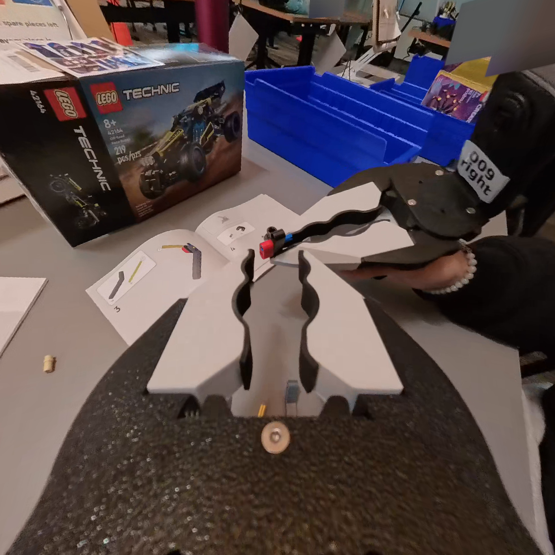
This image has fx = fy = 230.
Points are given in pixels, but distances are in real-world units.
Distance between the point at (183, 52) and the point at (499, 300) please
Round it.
43 centimeters
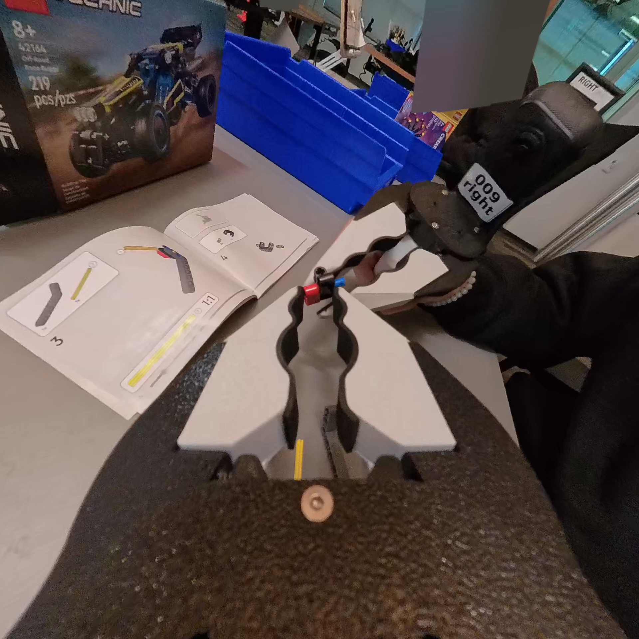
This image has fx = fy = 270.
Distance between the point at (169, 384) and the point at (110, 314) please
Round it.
6 centimeters
